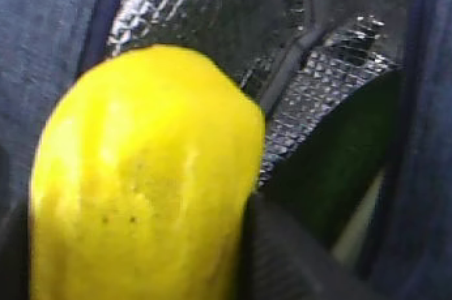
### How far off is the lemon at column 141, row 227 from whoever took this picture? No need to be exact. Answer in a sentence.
It's roughly 10 centimeters from the lens.

